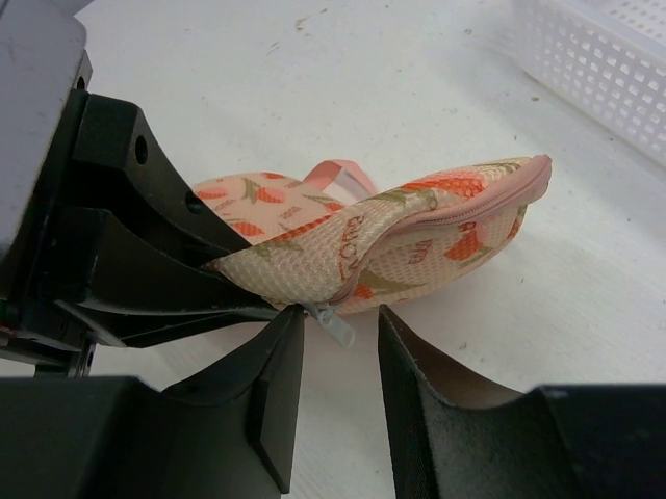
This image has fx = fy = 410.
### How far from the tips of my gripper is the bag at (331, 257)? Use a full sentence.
The gap from the gripper tips to the bag is around 0.029m.

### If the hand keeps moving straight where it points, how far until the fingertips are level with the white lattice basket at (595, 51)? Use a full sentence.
Depth-wise, along the approach, the white lattice basket lies in front of the fingers by 0.199m.

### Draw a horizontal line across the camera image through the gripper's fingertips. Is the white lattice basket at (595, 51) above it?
Yes.

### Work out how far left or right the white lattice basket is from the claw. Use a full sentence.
To be in line with the white lattice basket, the fingertips should slide 0.173m right.

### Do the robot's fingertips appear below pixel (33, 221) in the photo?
Yes.

